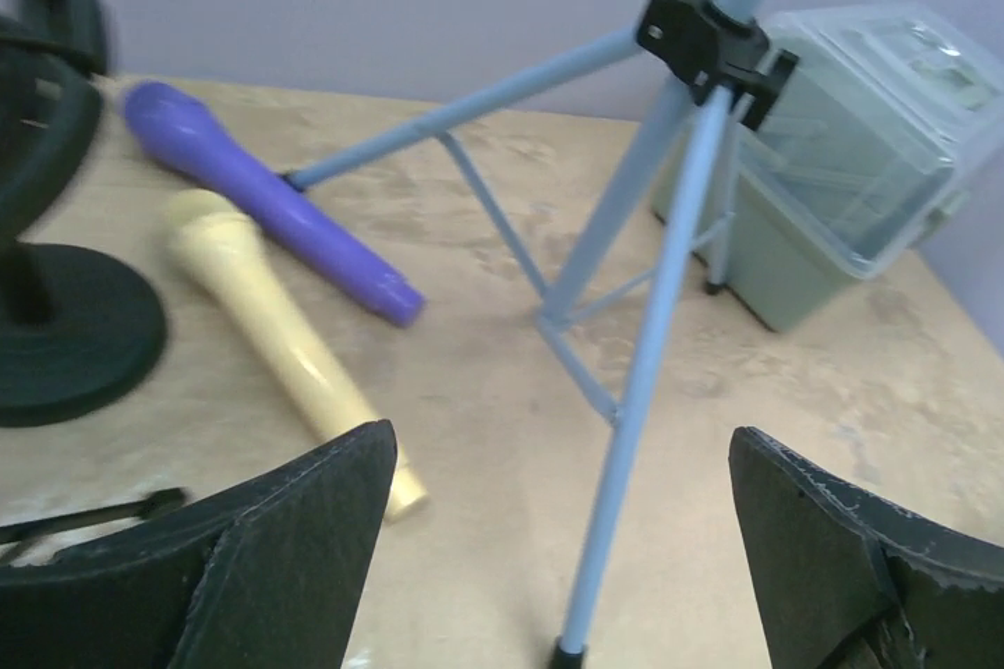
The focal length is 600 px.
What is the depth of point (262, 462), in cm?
33.0
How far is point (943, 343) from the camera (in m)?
0.697
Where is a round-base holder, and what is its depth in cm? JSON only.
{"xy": [75, 344], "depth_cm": 30.9}
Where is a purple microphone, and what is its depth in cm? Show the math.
Position in the image: (177, 131)
Edges: (127, 94), (423, 303)
Size in pixels = sqrt((423 - 127)**2 + (303 - 94)**2) = 362 px
True size ~ 22.9 cm
Depth = focal length * true size / size in pixels = 600 * 22.9 / 362 = 38.0 cm
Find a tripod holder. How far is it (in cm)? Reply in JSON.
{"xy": [703, 35], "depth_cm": 24.9}
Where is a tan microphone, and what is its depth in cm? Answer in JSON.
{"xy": [215, 237], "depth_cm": 34.9}
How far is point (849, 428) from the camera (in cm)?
54.5
